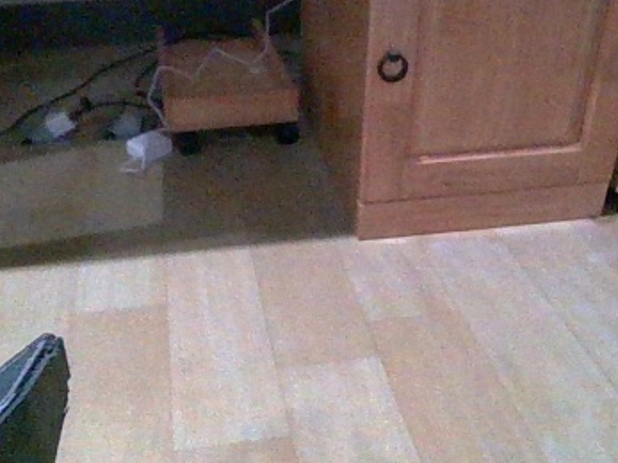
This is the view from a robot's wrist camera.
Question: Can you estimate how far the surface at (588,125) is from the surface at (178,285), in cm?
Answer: 64.9 centimetres

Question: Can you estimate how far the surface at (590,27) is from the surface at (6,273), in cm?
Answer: 90.9 centimetres

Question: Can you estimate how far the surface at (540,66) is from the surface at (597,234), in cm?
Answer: 28.6 centimetres

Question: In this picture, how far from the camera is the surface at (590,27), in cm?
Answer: 97.7 centimetres

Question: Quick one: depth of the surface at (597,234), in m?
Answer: 1.106 metres

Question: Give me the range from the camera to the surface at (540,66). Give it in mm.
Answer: 997 millimetres

